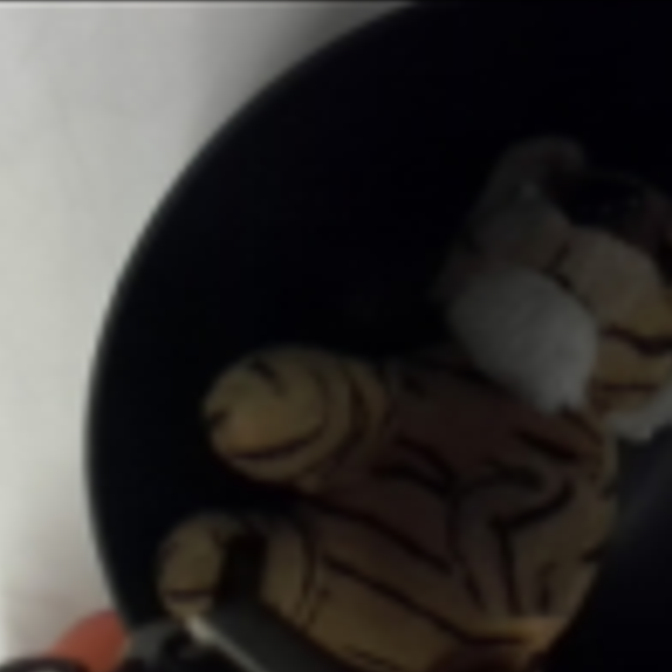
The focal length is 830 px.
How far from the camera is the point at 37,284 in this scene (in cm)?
21.2

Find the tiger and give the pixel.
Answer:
(462, 504)

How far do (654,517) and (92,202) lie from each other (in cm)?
16.3

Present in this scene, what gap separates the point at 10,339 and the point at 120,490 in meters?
0.077

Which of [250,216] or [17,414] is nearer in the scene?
[250,216]

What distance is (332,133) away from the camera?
0.166m

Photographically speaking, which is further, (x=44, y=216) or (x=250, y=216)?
(x=44, y=216)

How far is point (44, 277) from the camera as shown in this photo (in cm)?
21.2

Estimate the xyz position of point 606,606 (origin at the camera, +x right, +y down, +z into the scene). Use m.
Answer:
(0.071, 0.071, 0.211)

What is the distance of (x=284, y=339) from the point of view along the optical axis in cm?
19.9

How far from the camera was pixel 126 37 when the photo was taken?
20.5 centimetres

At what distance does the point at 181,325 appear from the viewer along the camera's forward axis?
16.7 centimetres

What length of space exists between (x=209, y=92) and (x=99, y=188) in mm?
35

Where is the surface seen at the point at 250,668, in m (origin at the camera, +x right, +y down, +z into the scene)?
(-0.010, 0.039, 0.093)

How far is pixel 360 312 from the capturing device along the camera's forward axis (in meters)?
0.207

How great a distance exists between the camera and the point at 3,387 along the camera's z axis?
0.708ft

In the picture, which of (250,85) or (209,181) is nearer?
(209,181)
